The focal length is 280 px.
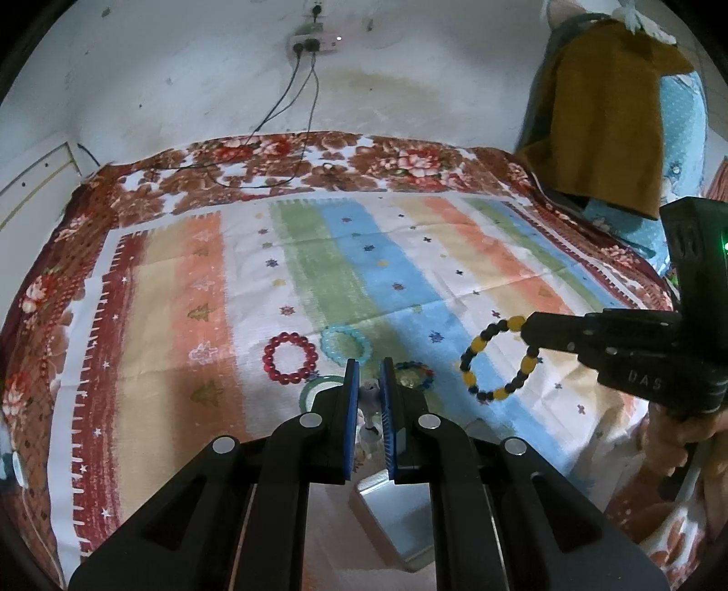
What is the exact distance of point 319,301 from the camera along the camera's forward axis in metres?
0.42

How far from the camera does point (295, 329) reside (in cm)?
37.7

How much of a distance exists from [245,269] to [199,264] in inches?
3.55

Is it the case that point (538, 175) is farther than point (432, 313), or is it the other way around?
point (538, 175)

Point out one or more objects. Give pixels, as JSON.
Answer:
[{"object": "yellow-black bracelet", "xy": [496, 359]}]

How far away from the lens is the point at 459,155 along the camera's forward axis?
101.5cm

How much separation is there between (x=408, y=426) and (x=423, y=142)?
1.20 m

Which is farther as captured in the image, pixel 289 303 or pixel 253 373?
pixel 289 303

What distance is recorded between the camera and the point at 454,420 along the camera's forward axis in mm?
310

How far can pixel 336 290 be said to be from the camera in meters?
0.45

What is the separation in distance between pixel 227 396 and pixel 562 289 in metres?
0.72

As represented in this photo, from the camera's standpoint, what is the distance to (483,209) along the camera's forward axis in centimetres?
83.9

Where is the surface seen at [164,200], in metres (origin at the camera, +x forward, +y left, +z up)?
(0.571, 0.553, 0.272)

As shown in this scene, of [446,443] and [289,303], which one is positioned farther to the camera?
[289,303]

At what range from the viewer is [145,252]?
42.9cm

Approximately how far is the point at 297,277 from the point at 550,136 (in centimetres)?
133.3

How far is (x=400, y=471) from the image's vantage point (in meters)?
0.06

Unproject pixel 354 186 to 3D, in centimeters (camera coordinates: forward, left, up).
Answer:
(77.1, 4.2, 33.4)
